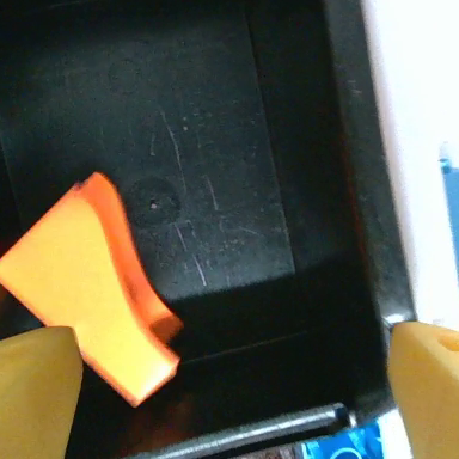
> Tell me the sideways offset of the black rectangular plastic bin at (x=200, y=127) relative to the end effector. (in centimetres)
From here, 1.2 cm left.
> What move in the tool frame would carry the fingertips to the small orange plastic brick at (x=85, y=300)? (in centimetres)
It's 4.5 cm left, 2.5 cm down and 4.2 cm forward in the gripper's frame.
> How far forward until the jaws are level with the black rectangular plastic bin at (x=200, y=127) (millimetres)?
Something like 97 mm.
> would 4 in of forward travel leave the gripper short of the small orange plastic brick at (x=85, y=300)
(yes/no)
no
